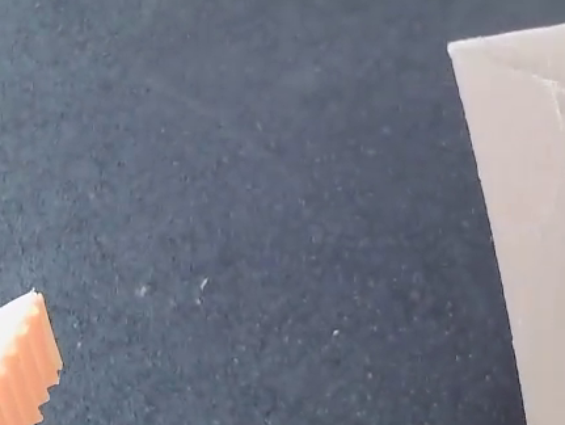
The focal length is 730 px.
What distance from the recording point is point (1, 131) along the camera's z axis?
12.26 inches

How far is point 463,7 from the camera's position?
12.78 inches

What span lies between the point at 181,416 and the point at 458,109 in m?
0.176

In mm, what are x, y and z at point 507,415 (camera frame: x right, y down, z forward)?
(90, 83, 271)

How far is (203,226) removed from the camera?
296mm

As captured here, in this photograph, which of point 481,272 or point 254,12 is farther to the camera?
point 254,12

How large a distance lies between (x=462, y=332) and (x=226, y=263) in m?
0.099

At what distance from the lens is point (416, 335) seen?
28.2 cm

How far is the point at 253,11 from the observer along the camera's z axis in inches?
12.83

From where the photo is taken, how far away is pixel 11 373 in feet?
0.356

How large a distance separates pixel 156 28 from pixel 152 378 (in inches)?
6.25

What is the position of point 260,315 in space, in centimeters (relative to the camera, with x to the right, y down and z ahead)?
(-0.9, 4.1, 28.5)

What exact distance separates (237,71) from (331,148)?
0.055m

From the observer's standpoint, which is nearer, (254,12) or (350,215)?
(350,215)

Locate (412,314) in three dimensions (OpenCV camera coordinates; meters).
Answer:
(0.051, 0.041, 0.284)

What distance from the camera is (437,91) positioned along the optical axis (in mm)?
312

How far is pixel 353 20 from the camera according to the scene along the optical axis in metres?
0.323

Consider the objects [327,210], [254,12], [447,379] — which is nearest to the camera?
[447,379]

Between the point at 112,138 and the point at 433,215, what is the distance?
142 millimetres

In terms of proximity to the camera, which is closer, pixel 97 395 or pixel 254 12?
pixel 97 395

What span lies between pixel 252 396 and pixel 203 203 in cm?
8.2

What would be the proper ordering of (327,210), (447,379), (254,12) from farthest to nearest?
(254,12), (327,210), (447,379)

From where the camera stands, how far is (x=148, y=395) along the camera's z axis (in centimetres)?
27.7
